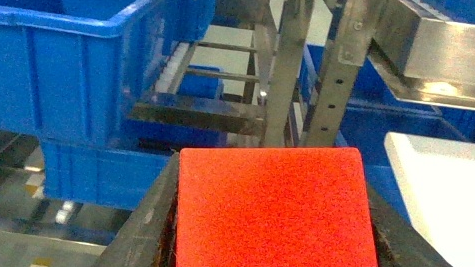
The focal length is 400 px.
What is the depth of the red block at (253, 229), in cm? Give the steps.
Physical size ≈ 3.6 cm
Edges: (177, 229), (371, 229)
Size in the image = 371 - 177 = 194 px
Depth = focal length · physical size / size in the image = 400 · 3.6 / 194 = 7.4 cm
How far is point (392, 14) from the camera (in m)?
0.527
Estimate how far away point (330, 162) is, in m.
0.076
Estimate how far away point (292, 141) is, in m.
0.806
